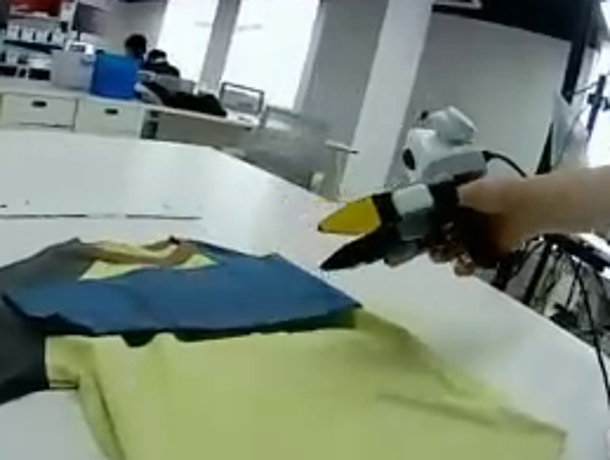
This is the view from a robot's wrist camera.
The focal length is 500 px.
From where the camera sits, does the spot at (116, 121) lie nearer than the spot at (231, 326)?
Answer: no
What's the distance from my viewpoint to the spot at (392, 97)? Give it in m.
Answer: 4.67 m.
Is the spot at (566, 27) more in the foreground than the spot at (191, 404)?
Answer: no
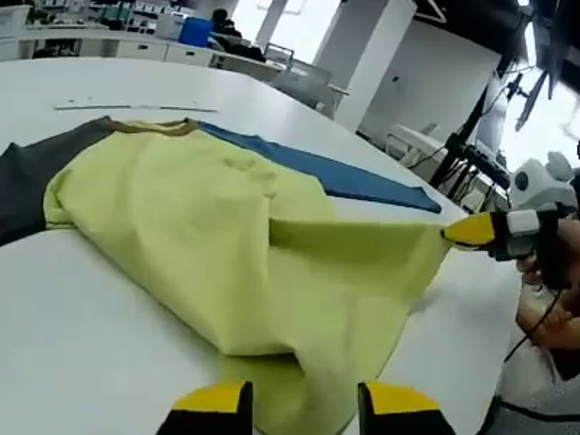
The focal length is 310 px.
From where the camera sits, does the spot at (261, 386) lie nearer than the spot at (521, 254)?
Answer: yes
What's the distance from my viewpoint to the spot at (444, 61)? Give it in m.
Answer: 4.00 m.
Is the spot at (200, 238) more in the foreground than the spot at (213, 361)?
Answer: no
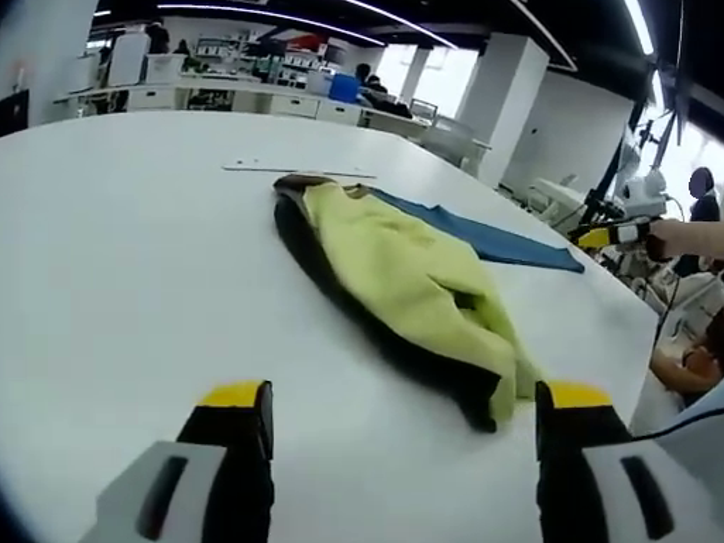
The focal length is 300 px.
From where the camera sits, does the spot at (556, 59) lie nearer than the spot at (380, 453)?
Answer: no
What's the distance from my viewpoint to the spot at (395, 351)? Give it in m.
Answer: 0.21 m.
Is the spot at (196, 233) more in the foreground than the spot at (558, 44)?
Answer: yes
